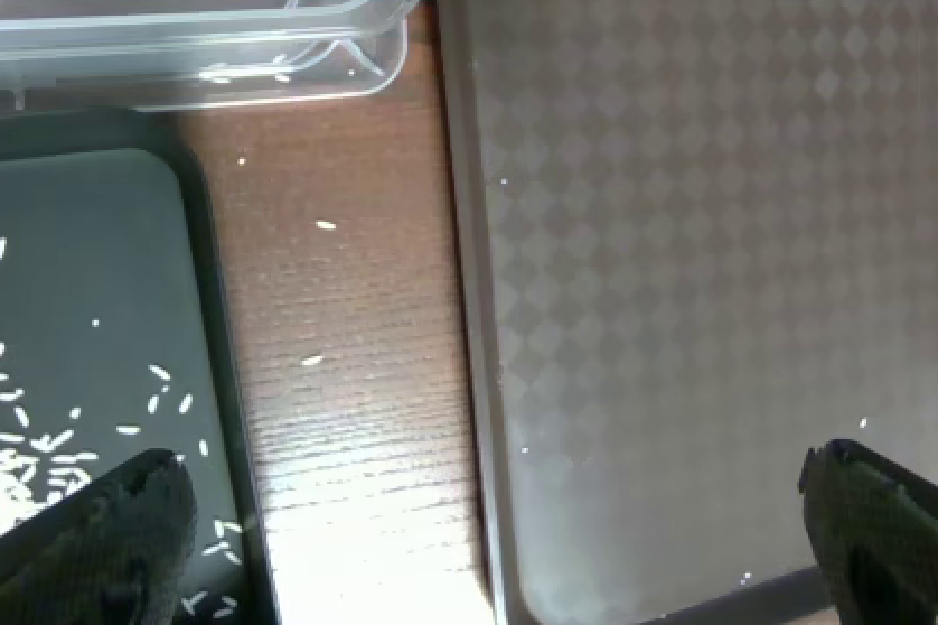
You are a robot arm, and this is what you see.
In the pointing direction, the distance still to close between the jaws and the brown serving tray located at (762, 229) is 0.208 meters.
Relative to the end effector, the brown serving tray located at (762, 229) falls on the right.
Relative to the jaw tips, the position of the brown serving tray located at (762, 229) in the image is higher.
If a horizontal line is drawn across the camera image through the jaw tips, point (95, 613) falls below it.
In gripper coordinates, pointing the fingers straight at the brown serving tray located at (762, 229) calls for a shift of 0.116 meters to the right and 0.065 meters down.
